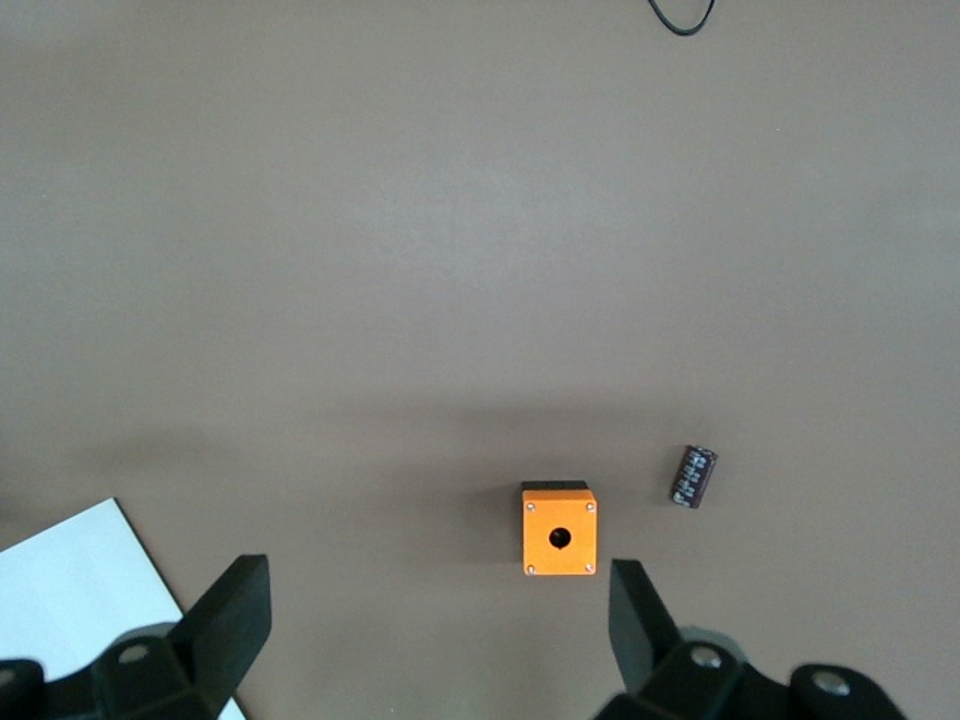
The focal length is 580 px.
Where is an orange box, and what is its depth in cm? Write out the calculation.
Location: (561, 510)
Edge pixels: (560, 482), (560, 573)
Size in pixels = 573 - 482 = 91 px
Actual size ≈ 9.3 cm
Distance = focal length × actual size / size in pixels = 580 × 9.3 / 91 = 59.3 cm
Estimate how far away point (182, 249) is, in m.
0.61
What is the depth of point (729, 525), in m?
0.64
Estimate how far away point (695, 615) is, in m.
0.66
